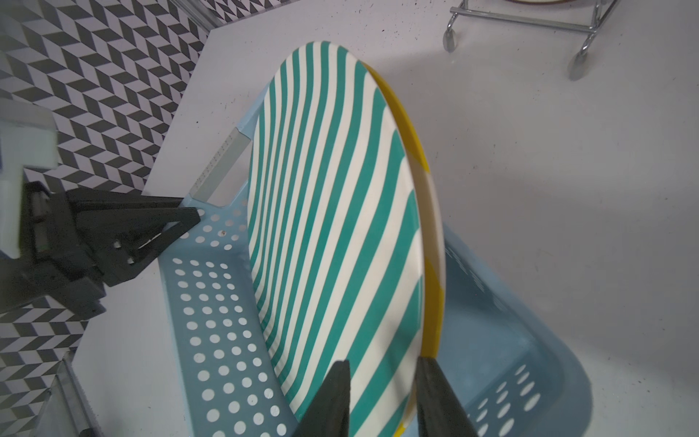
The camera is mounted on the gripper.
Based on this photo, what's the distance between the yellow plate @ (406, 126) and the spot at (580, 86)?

18.2cm.

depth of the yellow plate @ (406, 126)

9.8cm.

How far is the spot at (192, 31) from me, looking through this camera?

55.2cm.

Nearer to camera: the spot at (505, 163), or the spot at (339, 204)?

The spot at (339, 204).

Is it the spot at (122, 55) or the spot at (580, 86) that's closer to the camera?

The spot at (580, 86).

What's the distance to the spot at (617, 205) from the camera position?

16.0cm.

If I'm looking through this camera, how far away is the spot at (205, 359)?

20.6cm.

